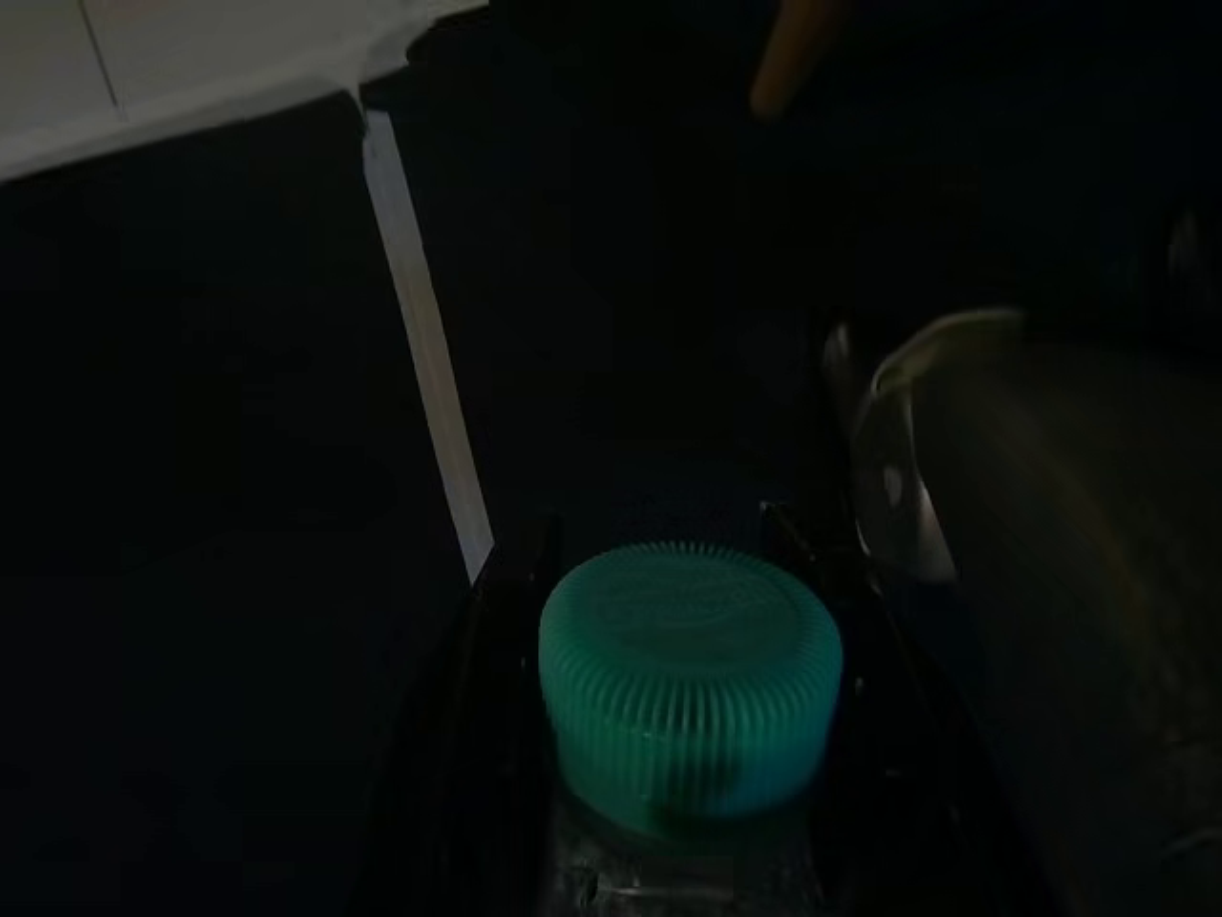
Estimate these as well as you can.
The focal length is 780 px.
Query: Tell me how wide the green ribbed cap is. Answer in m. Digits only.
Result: 0.027
